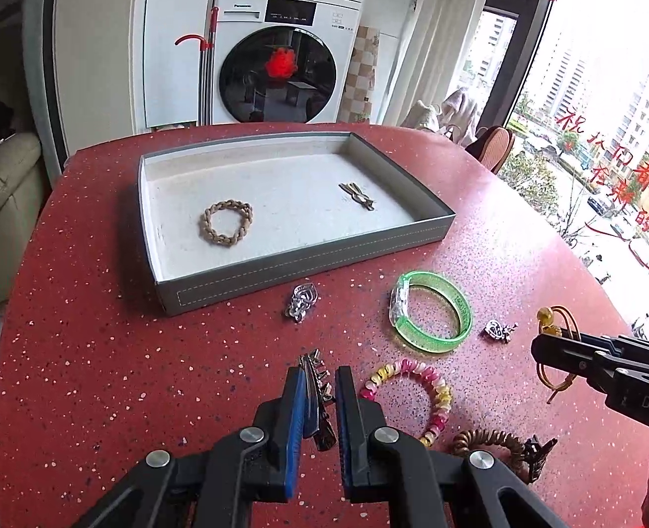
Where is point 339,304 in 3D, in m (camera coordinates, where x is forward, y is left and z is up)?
(0.238, -0.012, -0.032)

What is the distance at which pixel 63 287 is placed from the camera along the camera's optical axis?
0.197 meters

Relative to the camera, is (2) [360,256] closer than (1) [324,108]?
Yes

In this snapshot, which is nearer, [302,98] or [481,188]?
[481,188]

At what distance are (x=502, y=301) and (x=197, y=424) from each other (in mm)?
297

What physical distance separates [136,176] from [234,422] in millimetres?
327

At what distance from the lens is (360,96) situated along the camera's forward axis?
1.359 meters

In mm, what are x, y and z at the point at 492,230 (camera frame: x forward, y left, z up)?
(381, -232, 52)

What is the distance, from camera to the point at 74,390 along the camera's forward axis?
144mm

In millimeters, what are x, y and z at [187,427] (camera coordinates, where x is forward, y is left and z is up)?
(150, 82, -95)

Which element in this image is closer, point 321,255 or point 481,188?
point 321,255

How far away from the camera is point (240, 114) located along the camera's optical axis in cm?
117.4

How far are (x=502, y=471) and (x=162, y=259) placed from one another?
0.862 feet

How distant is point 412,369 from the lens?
0.201 metres

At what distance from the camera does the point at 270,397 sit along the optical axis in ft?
0.575

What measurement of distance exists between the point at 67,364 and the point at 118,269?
9.5cm

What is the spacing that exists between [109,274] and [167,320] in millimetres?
80

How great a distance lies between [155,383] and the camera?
0.164 meters

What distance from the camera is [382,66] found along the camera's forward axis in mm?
1347

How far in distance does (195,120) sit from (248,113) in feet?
0.770

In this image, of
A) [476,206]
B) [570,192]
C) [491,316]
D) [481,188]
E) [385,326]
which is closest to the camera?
[385,326]

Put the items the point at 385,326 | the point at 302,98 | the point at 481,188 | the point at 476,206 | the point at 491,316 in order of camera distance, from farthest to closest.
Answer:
the point at 302,98, the point at 481,188, the point at 476,206, the point at 491,316, the point at 385,326

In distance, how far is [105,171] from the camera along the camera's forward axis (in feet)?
1.089
